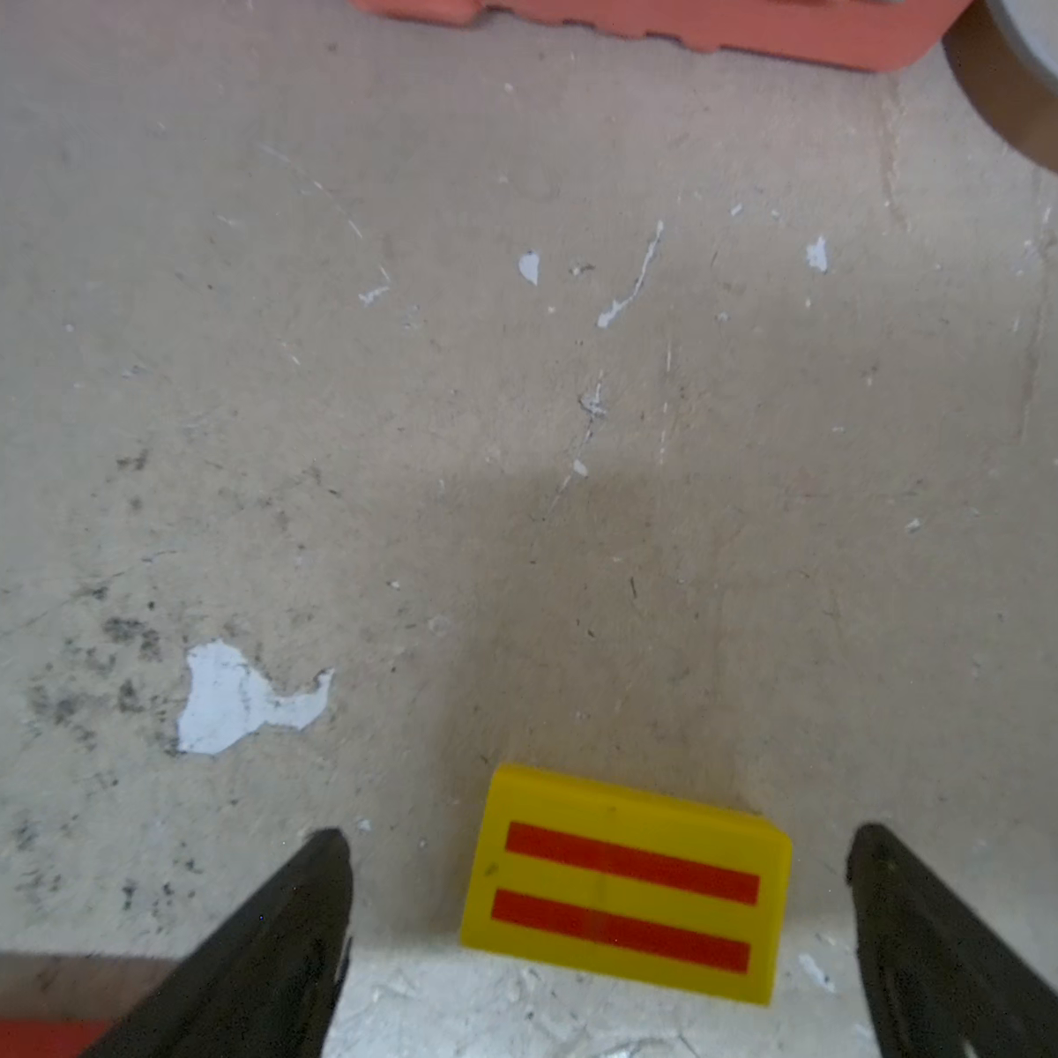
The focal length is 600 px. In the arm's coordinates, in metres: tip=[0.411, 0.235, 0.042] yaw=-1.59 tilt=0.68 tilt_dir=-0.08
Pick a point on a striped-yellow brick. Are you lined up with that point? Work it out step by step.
Striped-yellow brick: pixel (627, 889)
Spot straight below the gripper: (586, 835)
Offset right in the image ≈ 0.007 m
Offset up in the image ≈ -0.009 m
Image right, in the arm's axes = (cos(yaw), sin(yaw)) = (cos(-1.59), sin(-1.59)) = (-0.019, -1.000)
Image up, in the arm's axes = (-sin(yaw), cos(yaw)) = (1.000, -0.019)
Move = offset right × image right + offset up × image up = 0.007 × (-0.019, -1.000) + (-0.009) × (1.000, -0.019) = (-0.009, -0.007) m
Target = tip + move = (0.411, 0.235) + (-0.009, -0.007) = (0.402, 0.228) m
Distance to move = √((-0.009)² + (-0.007)²) = 0.011 m
Lined up (within 0.02 m)? 0.011 < 0.02, so yes
